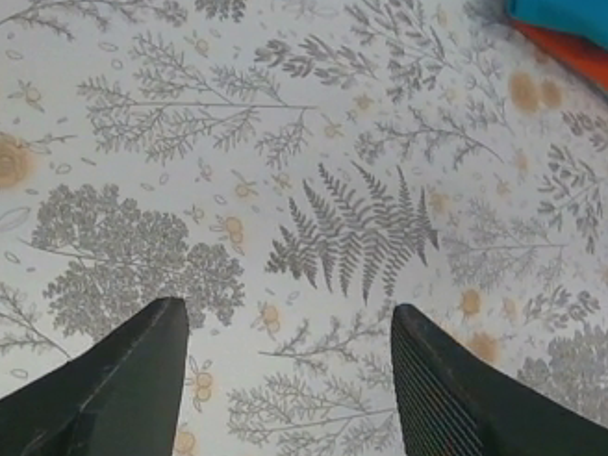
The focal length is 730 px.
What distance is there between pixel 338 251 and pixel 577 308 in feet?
0.860

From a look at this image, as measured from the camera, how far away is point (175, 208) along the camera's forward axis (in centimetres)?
43.2

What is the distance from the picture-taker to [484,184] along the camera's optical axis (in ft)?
1.955

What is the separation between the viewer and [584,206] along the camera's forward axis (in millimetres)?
671

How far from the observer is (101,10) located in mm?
428

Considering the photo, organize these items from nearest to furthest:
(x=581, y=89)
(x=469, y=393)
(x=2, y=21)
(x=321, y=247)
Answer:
1. (x=469, y=393)
2. (x=2, y=21)
3. (x=321, y=247)
4. (x=581, y=89)

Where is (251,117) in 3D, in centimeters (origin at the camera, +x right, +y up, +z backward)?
(-3.5, 7.2, -47.6)

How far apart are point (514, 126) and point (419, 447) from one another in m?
0.559

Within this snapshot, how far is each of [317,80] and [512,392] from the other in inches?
17.20

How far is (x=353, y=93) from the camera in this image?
53.1cm

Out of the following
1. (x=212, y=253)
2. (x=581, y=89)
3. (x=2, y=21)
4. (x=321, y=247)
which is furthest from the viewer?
(x=581, y=89)

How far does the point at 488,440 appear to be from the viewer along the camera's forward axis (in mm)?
79

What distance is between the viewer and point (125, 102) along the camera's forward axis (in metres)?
0.426

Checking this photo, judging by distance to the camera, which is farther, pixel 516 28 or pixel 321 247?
pixel 516 28

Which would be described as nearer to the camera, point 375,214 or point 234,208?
point 234,208

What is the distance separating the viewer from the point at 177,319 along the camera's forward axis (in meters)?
0.141

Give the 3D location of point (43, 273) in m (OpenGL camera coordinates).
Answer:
(-0.137, -0.024, -0.380)

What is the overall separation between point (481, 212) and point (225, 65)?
0.800 feet

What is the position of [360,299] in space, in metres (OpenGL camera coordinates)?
(0.039, -0.049, -0.499)

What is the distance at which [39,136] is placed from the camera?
0.393 meters

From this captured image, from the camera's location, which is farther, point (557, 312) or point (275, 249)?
point (557, 312)

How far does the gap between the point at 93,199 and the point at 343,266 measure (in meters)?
0.177

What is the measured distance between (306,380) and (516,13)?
0.358 meters
